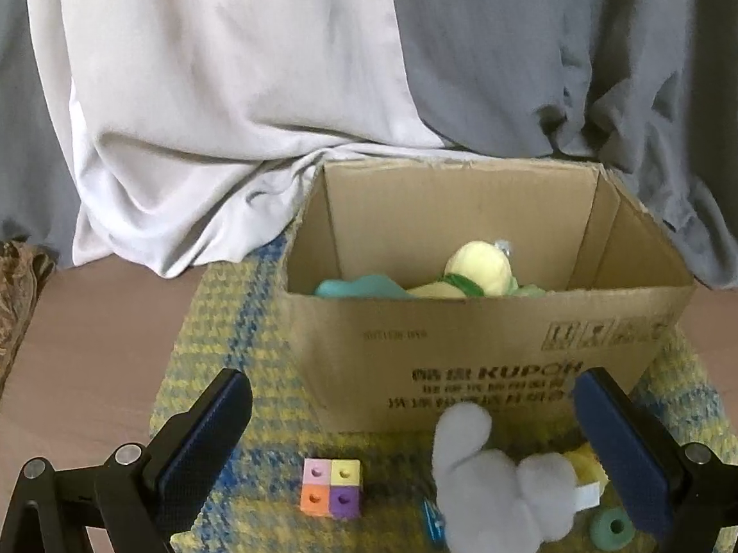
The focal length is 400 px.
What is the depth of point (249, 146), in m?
0.421
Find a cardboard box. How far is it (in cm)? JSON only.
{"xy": [379, 366], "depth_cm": 21.5}
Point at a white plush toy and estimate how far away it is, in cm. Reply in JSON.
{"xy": [500, 507], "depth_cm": 18.6}
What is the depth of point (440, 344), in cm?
20.2
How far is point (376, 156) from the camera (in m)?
0.502
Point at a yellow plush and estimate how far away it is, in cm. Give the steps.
Location: (479, 261)
Endpoints: (455, 252), (512, 282)
Span in pixels = sqrt((512 - 455)^2 + (282 - 252)^2) = 64 px
Actual span ≈ 5.2 cm
Distance = focal length * actual span / span in pixels = 400 * 5.2 / 64 = 32.5 cm
